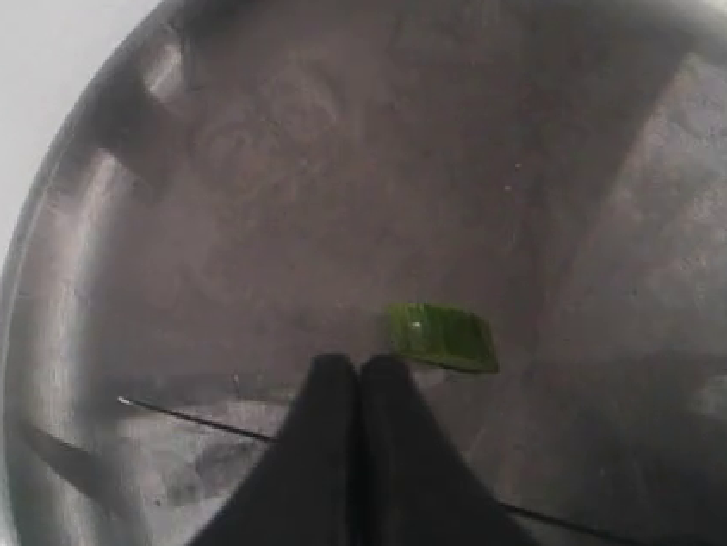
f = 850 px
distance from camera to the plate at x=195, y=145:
23 cm.
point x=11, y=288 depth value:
21 cm.
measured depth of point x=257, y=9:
23 cm.
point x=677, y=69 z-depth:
25 cm.
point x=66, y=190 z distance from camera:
22 cm.
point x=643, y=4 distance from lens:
25 cm.
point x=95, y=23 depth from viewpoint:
24 cm.
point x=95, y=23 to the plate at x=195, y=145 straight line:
5 cm.
